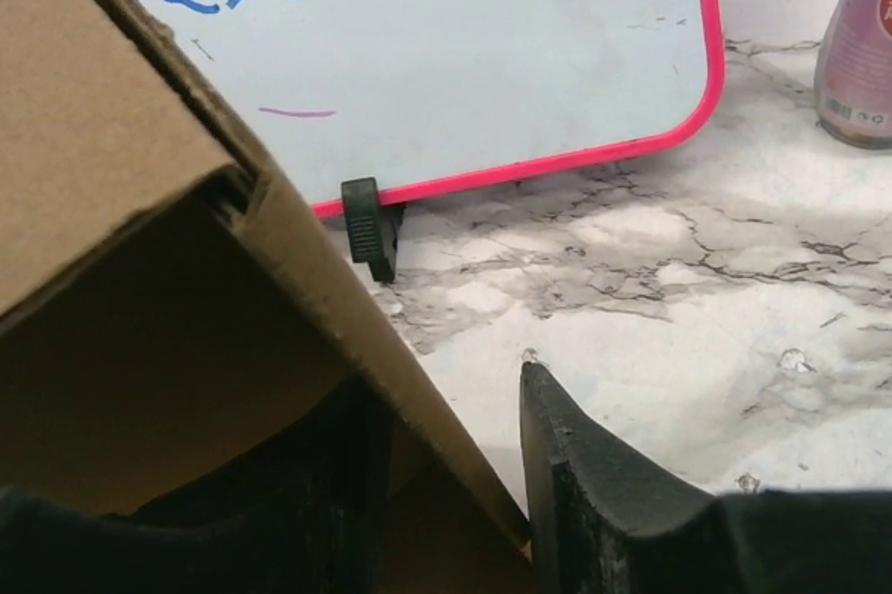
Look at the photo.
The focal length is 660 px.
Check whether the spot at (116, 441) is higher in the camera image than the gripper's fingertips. no
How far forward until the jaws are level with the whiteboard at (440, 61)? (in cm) 13.3 cm
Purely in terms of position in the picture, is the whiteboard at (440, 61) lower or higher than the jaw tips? higher
